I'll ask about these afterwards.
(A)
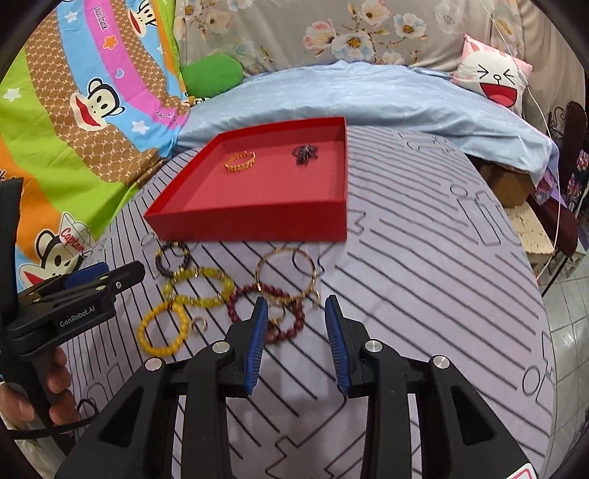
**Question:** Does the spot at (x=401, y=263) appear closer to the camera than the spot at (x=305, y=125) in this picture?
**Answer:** yes

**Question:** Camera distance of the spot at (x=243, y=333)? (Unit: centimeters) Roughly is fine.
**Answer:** 9 cm

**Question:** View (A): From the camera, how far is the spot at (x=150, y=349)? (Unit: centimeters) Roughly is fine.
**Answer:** 17 cm

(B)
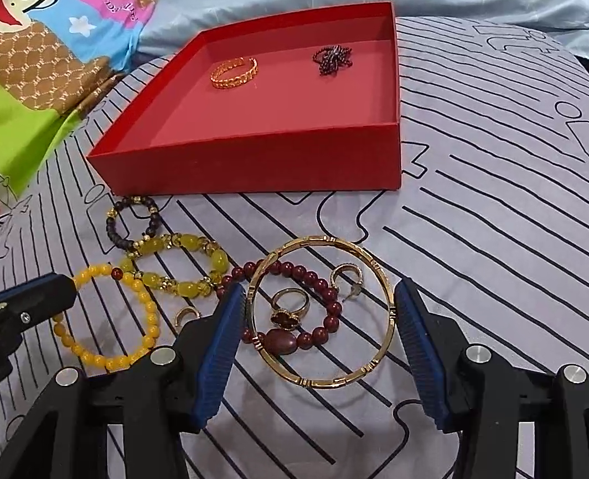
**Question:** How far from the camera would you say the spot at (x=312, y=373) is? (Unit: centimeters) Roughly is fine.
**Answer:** 16 cm

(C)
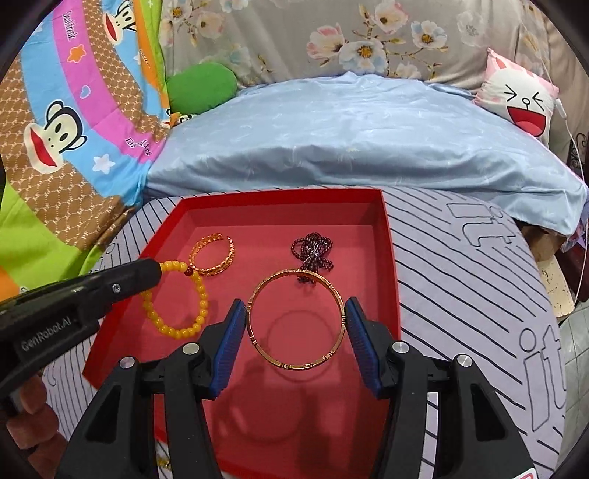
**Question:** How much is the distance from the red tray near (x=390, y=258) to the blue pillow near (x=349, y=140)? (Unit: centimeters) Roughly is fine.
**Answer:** 26 cm

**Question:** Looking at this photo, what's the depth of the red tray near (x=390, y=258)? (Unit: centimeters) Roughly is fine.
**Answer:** 16 cm

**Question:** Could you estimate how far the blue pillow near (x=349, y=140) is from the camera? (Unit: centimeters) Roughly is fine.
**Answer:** 34 cm

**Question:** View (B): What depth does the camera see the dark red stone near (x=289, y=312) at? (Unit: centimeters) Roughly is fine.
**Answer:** 17 cm

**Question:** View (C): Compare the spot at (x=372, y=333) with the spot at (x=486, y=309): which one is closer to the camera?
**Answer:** the spot at (x=372, y=333)

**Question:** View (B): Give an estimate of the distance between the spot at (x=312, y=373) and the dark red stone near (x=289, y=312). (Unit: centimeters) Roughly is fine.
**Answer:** 3 cm

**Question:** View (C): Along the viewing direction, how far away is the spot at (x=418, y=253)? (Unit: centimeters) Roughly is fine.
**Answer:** 21 cm

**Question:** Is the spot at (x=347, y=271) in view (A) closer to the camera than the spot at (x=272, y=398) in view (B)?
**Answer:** no

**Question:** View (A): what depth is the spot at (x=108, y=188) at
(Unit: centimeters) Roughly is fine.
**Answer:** 39 cm

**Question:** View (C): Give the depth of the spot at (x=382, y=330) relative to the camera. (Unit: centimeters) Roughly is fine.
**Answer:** 9 cm

